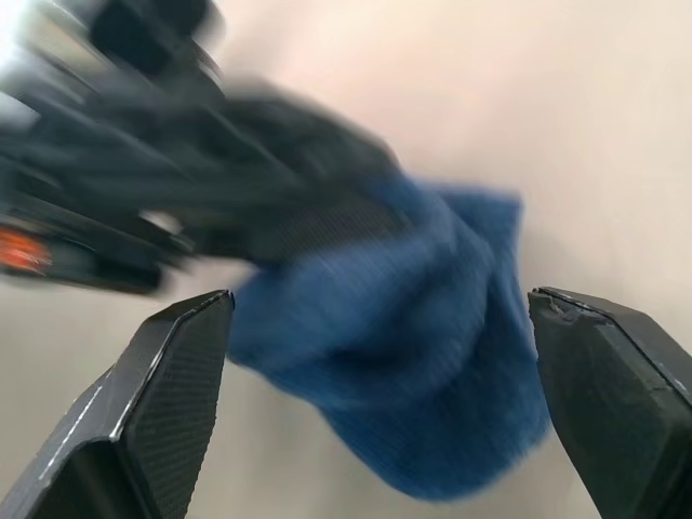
0.04 metres — is the spot at pixel 75,93 closer than that to the camera?
no
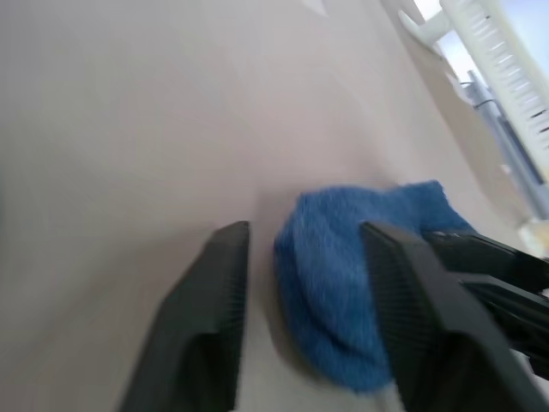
0.12 metres — is the spot at pixel 382,217 closer than that to the camera?
no
